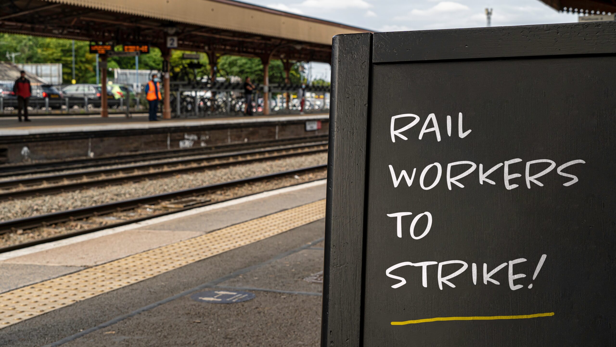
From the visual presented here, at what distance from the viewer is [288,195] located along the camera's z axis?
10688 mm

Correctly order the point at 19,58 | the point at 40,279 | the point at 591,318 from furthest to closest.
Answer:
1. the point at 19,58
2. the point at 40,279
3. the point at 591,318

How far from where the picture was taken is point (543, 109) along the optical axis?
4.75 ft

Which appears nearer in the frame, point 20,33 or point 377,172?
point 377,172

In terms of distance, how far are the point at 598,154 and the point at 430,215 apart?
0.40 meters

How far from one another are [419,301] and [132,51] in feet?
73.4

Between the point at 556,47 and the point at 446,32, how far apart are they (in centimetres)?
25

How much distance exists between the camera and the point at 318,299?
4523mm

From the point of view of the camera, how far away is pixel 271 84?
32656 millimetres

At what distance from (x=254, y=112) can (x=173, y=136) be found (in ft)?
44.7

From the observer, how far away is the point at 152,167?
15000mm

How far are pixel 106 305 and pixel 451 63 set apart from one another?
148 inches

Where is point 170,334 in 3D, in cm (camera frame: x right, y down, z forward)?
(-83, 97, 382)

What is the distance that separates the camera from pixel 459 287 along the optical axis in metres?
1.50

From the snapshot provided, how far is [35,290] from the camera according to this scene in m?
5.03

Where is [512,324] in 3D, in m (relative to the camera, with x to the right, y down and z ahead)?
(0.48, 0.35, 1.47)

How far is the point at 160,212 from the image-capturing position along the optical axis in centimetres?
980

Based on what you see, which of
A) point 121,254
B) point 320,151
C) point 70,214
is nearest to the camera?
point 121,254

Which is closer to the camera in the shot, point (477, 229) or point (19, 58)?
point (477, 229)

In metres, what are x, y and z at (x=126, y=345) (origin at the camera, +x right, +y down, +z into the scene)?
(-1.04, 0.99, 3.63)

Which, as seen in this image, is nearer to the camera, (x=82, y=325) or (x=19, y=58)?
(x=82, y=325)

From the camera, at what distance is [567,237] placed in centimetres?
143

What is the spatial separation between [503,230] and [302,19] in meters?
26.8
